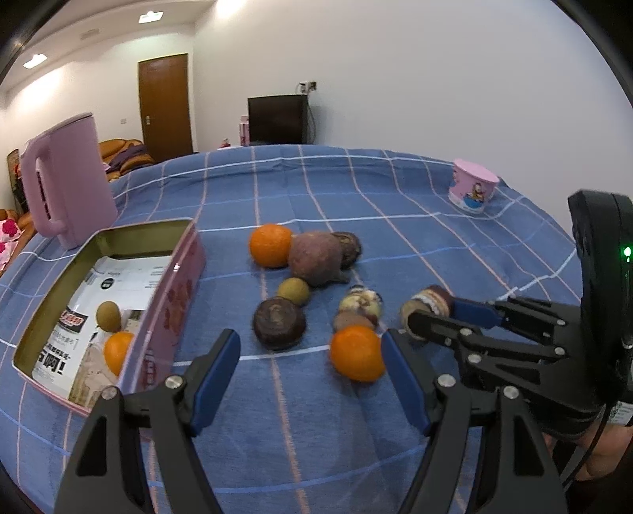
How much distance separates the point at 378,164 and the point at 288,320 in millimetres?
389

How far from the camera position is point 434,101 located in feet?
2.776

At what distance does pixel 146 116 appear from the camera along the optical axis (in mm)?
2666

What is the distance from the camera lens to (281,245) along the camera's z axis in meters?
0.222

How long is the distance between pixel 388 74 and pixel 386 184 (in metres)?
1.068

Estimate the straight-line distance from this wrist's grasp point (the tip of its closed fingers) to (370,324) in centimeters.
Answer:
4.8

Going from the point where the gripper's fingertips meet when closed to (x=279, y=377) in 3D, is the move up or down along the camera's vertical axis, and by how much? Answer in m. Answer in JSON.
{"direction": "down", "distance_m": 0.037}

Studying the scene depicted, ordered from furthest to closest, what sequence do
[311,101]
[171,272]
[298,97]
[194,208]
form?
[311,101]
[298,97]
[194,208]
[171,272]

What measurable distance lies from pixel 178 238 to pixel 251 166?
0.224 metres

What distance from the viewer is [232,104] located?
2243 mm

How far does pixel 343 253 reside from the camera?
0.744 feet

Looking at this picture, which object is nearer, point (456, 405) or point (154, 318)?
point (456, 405)

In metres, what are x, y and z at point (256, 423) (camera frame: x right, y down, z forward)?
(-0.032, 0.093, 0.123)

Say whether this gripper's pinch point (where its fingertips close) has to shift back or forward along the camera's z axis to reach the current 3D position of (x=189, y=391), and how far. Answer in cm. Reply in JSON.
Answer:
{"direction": "back", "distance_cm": 6.3}

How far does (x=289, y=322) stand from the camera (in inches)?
6.40

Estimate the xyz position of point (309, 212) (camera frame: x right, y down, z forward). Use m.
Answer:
(-0.001, -0.080, 0.332)

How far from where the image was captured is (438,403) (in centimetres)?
6.3

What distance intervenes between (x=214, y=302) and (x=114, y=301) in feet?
0.385

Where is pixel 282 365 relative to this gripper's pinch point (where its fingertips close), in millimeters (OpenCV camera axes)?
(-19, 30, 26)

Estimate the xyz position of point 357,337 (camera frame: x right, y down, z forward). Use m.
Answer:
(0.029, 0.041, 0.143)

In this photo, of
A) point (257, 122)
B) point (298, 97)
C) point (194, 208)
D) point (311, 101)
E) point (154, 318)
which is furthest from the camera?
point (257, 122)

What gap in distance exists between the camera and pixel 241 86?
77.29 inches

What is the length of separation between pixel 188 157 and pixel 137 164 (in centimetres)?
297.1

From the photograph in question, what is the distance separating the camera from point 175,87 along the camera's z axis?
269.7cm

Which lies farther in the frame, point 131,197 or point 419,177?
point 419,177

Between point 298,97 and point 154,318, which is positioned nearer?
point 154,318

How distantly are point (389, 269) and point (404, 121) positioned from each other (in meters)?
1.198
